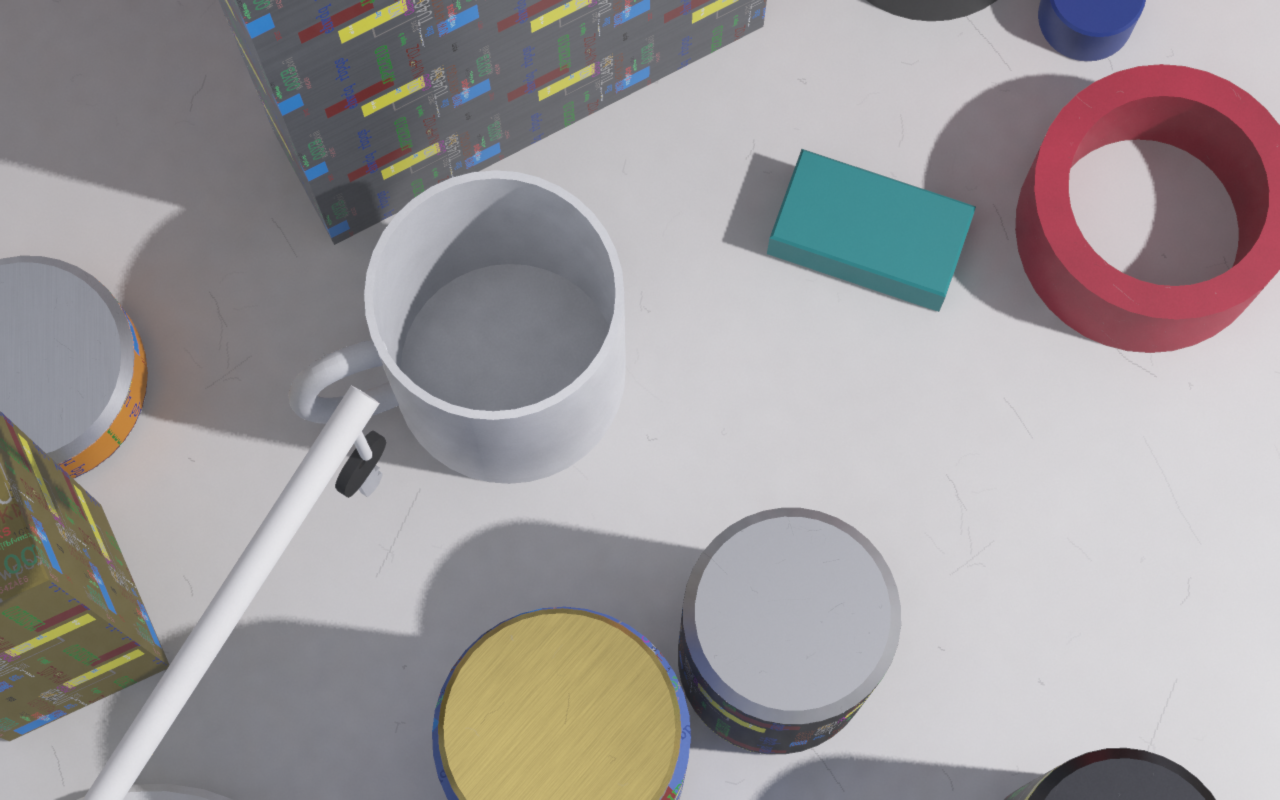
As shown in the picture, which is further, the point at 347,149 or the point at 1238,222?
the point at 1238,222

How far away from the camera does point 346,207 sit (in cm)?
92.2

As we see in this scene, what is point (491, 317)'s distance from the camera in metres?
0.943

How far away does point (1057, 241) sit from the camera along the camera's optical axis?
35.60 inches

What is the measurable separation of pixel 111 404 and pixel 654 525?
0.211m

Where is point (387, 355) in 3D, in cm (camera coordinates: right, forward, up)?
(-8.8, 83.4, 1.5)

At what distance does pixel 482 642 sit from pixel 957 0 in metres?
0.347

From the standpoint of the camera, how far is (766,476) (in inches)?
36.66

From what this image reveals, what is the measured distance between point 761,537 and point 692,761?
129 mm

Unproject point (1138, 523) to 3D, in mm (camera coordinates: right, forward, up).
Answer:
(193, 927, -48)

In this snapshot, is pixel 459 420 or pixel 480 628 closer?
pixel 459 420

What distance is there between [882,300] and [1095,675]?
0.167 m

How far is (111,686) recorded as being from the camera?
2.942ft

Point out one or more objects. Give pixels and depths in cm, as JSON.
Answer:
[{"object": "mug", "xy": [490, 328], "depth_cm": 94.1}, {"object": "block", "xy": [870, 230], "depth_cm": 93.2}]

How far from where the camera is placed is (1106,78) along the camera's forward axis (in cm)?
92.0

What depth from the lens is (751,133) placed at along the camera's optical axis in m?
0.966

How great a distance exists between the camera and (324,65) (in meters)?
0.795
